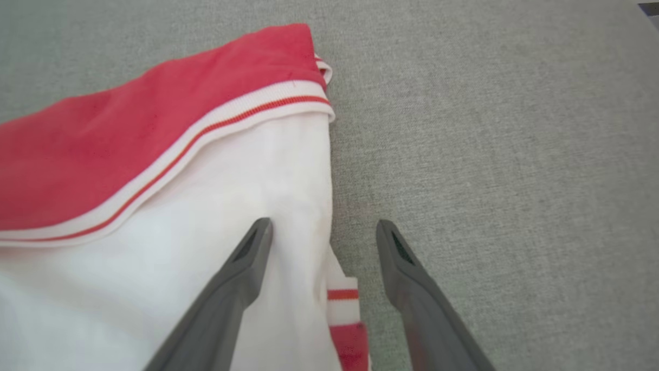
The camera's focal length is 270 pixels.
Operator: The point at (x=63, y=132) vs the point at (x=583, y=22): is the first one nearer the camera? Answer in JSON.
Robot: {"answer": true}
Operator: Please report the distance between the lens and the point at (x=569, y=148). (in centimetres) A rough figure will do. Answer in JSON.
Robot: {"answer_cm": 13}
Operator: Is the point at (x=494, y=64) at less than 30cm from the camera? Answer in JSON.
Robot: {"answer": true}
